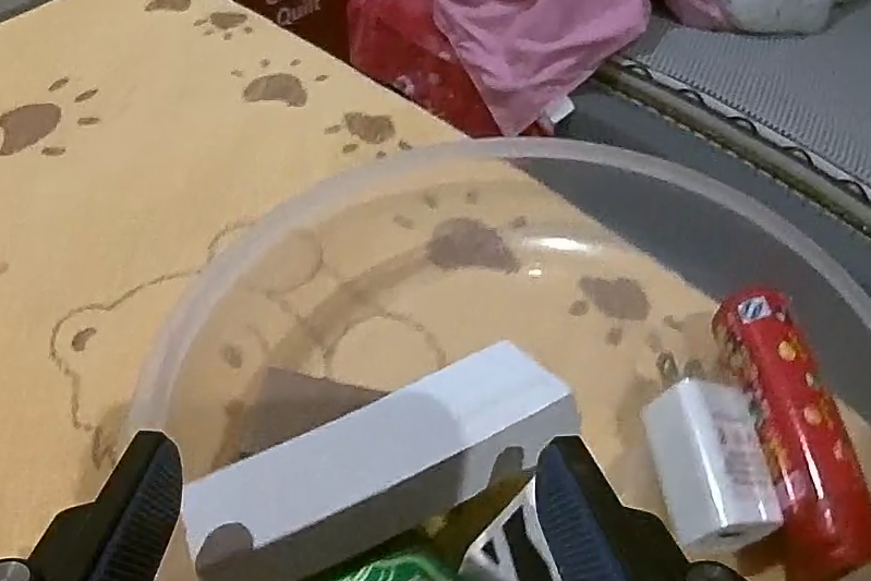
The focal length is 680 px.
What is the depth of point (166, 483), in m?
0.106
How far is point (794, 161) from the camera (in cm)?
81.9
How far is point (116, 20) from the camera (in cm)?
37.6
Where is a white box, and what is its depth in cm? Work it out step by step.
Location: (387, 458)
Edges: (352, 411), (406, 530)
Size in the image = √((406 - 352)² + (530 - 411)²) = 131 px
Physical size ≈ 3.0 cm
Depth = focal length × physical size / size in the image = 680 × 3.0 / 131 = 15.6 cm
